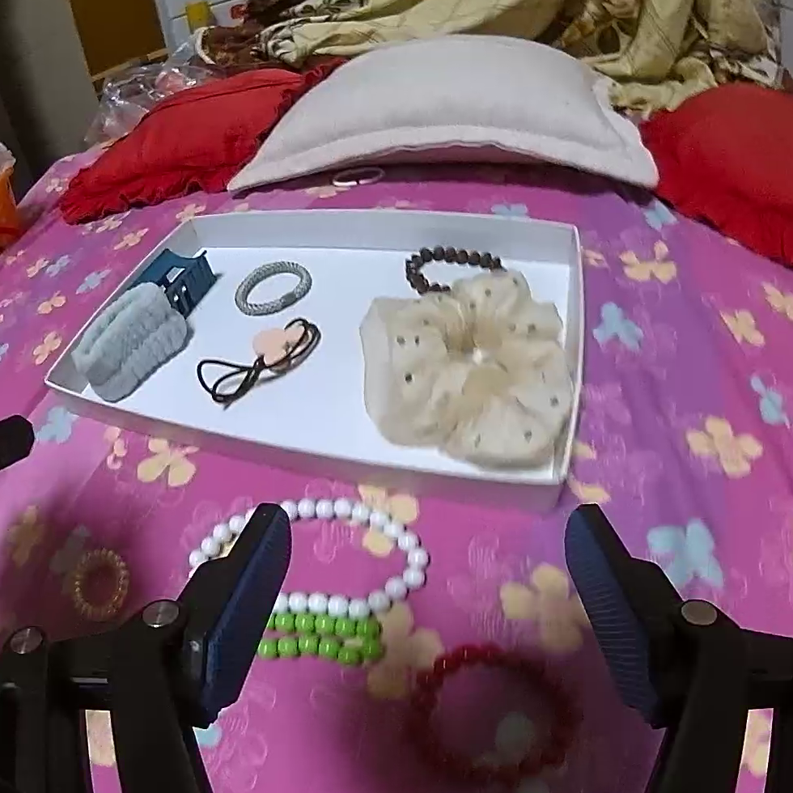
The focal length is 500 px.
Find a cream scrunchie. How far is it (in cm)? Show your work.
Location: (467, 371)
Endpoints: (365, 399), (564, 358)
Span in the image = sqrt((564 - 365)^2 + (399 - 358)^2) = 203 px
Real span ≈ 10.2 cm
Distance from the camera = focal length * real span / span in the image = 500 * 10.2 / 203 = 25.1 cm
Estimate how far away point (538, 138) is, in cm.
40.1
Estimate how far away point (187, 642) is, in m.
0.068
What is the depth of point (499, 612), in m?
0.195
